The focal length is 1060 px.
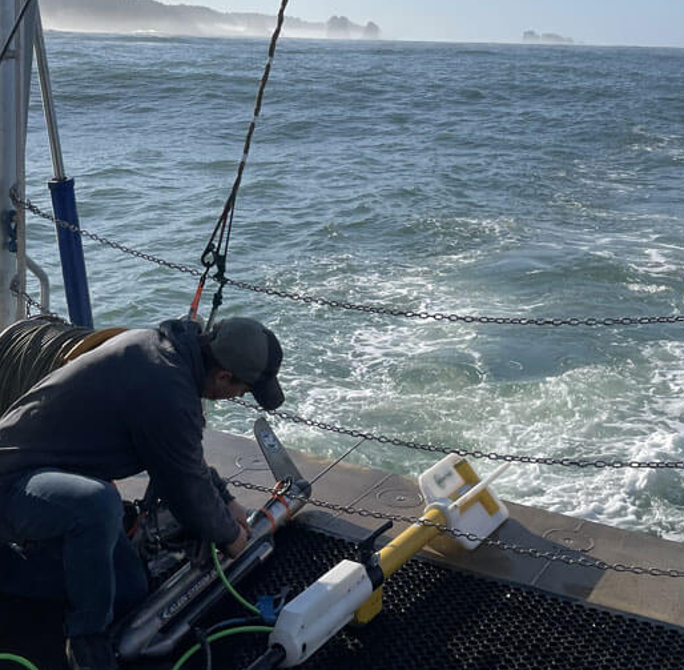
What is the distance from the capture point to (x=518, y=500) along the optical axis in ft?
26.1

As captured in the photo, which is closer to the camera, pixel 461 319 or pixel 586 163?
pixel 461 319

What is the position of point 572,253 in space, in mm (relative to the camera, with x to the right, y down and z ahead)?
(3314, -1160, 15556)

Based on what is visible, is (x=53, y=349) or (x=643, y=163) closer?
(x=53, y=349)

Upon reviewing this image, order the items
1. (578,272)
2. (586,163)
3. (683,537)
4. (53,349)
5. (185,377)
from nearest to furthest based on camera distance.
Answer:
(185,377) → (53,349) → (683,537) → (578,272) → (586,163)

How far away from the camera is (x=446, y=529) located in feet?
15.3

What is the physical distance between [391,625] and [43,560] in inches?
55.5

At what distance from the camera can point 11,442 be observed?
372 cm

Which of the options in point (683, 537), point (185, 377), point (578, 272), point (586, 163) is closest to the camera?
point (185, 377)

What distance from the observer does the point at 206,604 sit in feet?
13.3

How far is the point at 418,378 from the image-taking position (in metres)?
10.4

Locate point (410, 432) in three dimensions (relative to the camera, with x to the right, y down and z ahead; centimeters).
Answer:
(59, 84, 920)

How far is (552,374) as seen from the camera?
35.1 feet

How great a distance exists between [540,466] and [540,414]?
52.7 inches

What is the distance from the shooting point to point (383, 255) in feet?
51.5

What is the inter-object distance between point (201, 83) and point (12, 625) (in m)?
35.6

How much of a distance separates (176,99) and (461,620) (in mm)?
30600

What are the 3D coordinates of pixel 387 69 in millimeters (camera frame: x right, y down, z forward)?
(2251, -13138, 53702)

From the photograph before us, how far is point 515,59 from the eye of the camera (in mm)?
79255

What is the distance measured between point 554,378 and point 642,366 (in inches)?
40.4

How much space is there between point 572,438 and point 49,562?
19.7 feet

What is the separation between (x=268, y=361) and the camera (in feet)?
12.2
